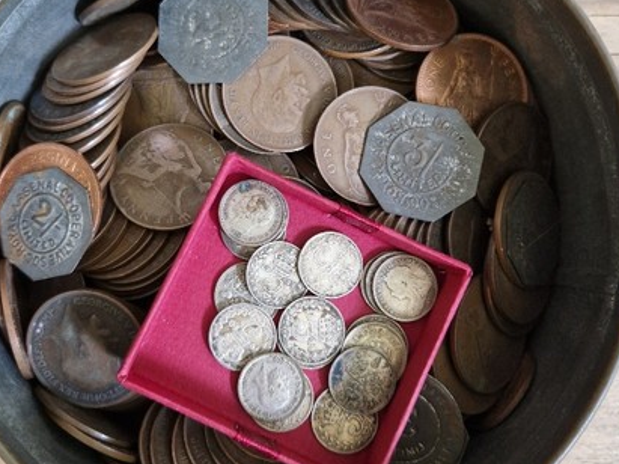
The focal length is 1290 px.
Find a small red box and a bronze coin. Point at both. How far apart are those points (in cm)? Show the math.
Small red box: pixel (213, 386), depth ~ 33.3 cm
Bronze coin: pixel (527, 229), depth ~ 33.3 cm
Difference in the image plane ~ 9.1 cm
Depth difference = 33.3 - 33.3 = 0.0 cm
Total distance = sqrt(difference in the image plane**2 + depth difference**2) = sqrt(9.1**2 + 0.0**2) = 9.1 cm
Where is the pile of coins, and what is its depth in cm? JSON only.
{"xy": [298, 125], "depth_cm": 33.8}
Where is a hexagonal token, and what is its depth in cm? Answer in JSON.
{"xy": [422, 161], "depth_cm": 33.4}
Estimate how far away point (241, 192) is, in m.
0.331
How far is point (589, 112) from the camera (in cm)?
31.8
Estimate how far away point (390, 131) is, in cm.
33.5
